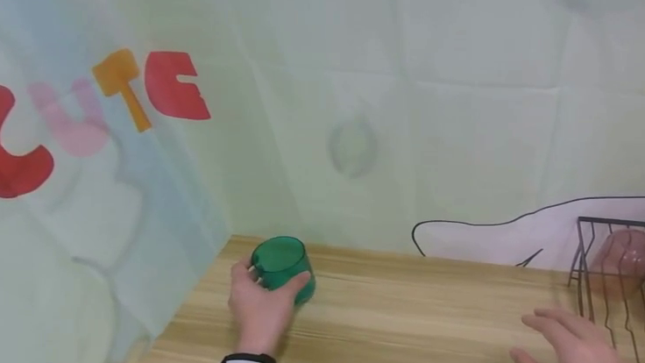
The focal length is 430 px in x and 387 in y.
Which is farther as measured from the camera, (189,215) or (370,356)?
(189,215)

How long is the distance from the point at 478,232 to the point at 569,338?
0.292 meters

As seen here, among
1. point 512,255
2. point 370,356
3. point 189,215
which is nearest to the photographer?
point 370,356

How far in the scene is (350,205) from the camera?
2.142 feet

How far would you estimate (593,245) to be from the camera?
1.768 ft

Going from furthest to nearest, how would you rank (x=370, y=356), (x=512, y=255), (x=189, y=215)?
(x=189, y=215) > (x=512, y=255) > (x=370, y=356)

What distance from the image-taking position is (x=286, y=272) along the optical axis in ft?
1.984

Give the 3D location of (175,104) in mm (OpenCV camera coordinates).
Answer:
(-179, -105, 622)

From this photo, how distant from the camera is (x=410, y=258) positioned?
67.8 centimetres

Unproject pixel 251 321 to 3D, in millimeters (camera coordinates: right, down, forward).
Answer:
(-80, 178, 506)

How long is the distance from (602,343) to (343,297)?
389 mm

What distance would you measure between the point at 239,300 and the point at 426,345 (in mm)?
253

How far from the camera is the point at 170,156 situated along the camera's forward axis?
2.091 feet

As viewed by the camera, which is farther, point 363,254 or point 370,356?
point 363,254

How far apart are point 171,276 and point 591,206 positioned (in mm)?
595

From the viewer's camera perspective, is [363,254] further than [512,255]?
Yes

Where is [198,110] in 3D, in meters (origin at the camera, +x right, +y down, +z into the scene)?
(-0.154, -0.098, 0.627)

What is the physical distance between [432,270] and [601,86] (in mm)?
381

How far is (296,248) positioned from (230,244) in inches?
8.12

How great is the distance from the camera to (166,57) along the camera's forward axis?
58.7cm

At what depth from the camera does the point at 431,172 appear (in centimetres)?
55.7

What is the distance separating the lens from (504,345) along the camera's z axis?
530 mm

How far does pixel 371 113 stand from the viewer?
0.529m
